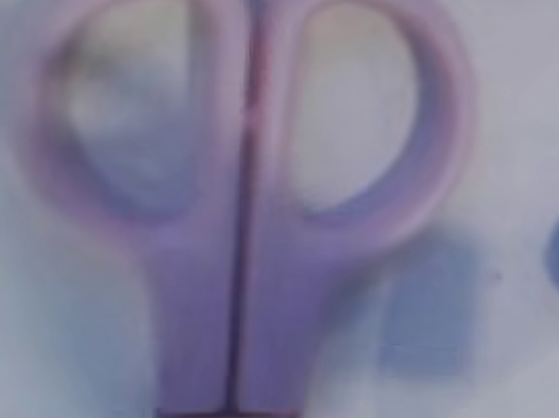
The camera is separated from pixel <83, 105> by 115 millimetres.
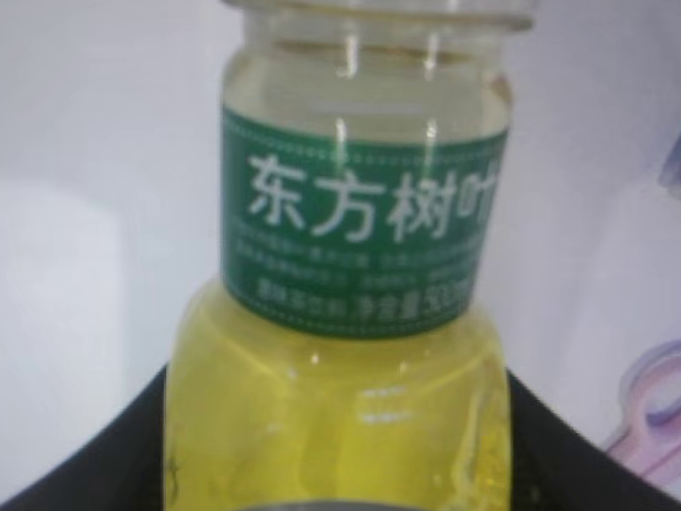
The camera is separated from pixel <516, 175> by 157 millimetres.
